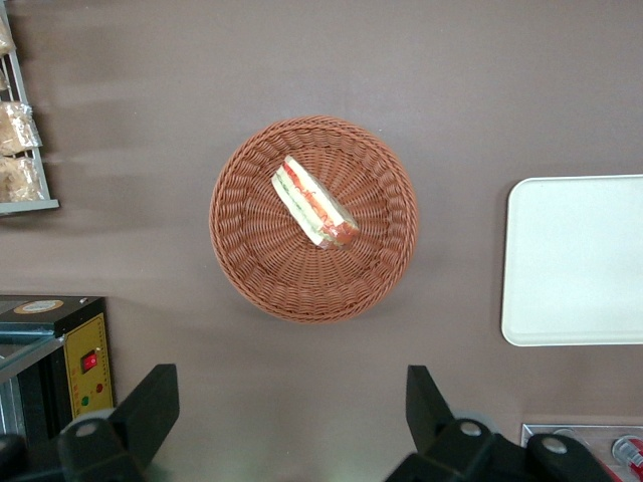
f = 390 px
Estimate depth: the basket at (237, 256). No need to be exact.
=> 582 millimetres
Please say if the basket is on the left or right of the tool.
=> left
